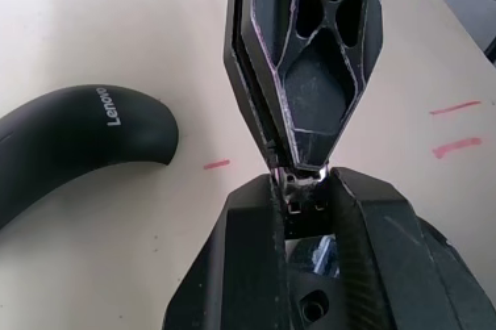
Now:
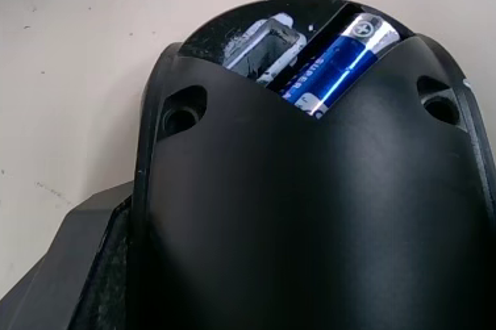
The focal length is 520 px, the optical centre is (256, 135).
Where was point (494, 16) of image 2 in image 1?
[441, 173]
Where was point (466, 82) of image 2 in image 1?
[440, 230]
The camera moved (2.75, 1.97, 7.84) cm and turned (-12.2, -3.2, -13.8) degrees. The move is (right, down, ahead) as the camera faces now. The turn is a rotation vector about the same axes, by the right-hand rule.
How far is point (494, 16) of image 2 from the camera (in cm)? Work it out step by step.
Match in image 1: (441, 173)
Lens distortion: small
Corrected for the turn = (441, 173) rotated by (12.2, 3.2, 13.8) degrees = (472, 110)
Disparity in y = 110 − 16 = 94 px
Pixels from centre = 110 − 135 = -25 px
Depth = (focal length × move down − pixels from centre × move ahead) ÷ disparity = (520 × 1.97 − (-25) × 7.84) ÷ 94 = (1024.4 − (-196)) ÷ 94 = 1220.4 ÷ 94 = 13.0 cm
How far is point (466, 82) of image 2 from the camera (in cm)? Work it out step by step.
Match in image 1: (440, 230)
Lens distortion: small
Corrected for the turn = (440, 230) rotated by (12.2, 3.2, 13.8) degrees = (453, 164)
Disparity in y = 164 − 82 = 82 px
Pixels from centre = 164 − 135 = 29 px
Depth = (focal length × move down − pixels from centre × move ahead) ÷ disparity = (520 × 1.97 − 29 × 7.84) ÷ 82 = (1024.4 − 227.36) ÷ 82 = 797.04 ÷ 82 = 9.7 cm
